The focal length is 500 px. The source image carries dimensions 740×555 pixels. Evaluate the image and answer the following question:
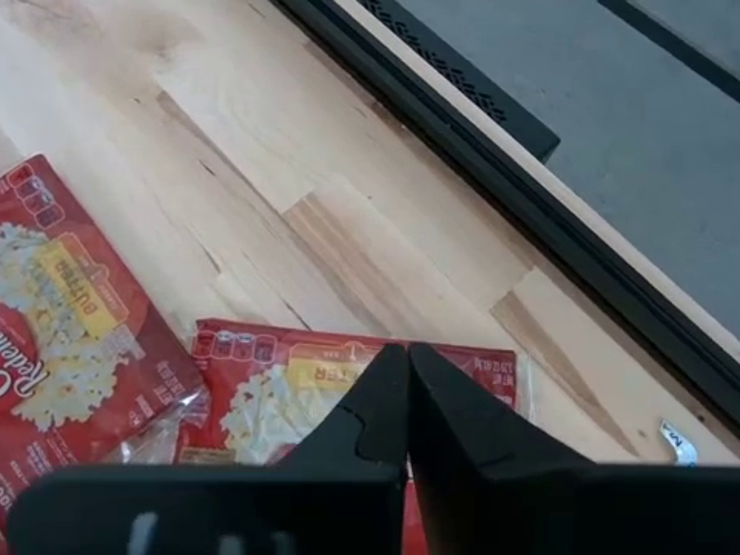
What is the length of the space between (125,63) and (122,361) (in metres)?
0.194

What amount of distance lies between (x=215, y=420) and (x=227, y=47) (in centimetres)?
23.4

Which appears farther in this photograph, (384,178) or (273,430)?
(384,178)

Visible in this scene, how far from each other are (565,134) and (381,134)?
132.9 centimetres

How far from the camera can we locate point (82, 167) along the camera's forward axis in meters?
0.280

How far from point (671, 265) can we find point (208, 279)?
1394mm

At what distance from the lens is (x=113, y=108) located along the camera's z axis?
0.971ft

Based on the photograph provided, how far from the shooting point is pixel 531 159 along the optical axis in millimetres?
301

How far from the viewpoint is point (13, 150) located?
280 millimetres

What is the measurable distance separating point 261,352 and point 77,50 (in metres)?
0.231

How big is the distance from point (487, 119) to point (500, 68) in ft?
4.516

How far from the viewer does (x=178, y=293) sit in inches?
10.26

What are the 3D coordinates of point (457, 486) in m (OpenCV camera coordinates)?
(0.012, 0.028, 0.068)

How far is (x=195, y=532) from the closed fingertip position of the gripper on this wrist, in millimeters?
78

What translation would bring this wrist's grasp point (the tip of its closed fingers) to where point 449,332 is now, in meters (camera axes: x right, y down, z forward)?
(0.035, 0.010, 0.159)

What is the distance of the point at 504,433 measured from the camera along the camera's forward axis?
0.066 meters

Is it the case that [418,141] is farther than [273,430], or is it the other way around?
[418,141]

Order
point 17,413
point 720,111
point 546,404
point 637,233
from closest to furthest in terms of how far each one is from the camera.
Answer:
point 17,413 → point 546,404 → point 637,233 → point 720,111

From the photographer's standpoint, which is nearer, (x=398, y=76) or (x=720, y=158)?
(x=398, y=76)

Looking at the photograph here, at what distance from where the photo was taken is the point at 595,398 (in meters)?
0.263

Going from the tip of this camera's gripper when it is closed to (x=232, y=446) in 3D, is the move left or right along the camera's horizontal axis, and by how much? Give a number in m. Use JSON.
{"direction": "left", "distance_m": 0.072}

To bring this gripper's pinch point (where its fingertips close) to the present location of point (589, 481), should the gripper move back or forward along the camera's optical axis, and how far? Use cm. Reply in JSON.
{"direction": "back", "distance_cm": 7.2}

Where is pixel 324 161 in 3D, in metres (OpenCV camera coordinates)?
(-0.027, -0.069, 0.297)

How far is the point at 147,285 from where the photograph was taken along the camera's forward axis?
10.25 inches

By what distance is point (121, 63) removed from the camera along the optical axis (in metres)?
0.308

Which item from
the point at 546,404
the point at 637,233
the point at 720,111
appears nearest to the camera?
the point at 546,404

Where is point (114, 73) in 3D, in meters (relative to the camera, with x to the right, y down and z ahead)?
(-0.159, -0.127, 0.305)
